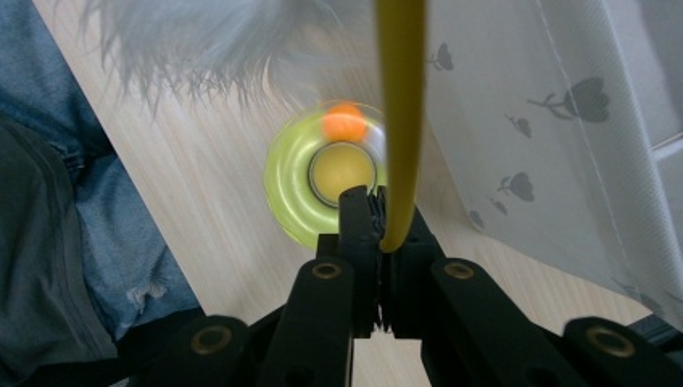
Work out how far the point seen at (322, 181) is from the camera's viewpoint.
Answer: around 18cm
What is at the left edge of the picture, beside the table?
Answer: It looks like part of a person wearing blue denim and a dark grey garment.
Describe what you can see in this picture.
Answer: A black gripper is in front of a long yellow object over a light wooden surface, with a round green item that has a yellow centre and an orange ball-like thing on it, pale fluffy fur at the top, a whitish cloth with grey tulip-like prints on the right, and denim on the left.
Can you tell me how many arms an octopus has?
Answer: An octopus has eight arms.
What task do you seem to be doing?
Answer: Handling a yellow strip-like object above a tabletop
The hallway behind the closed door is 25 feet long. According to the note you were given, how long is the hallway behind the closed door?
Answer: The hallway is 25 feet long.
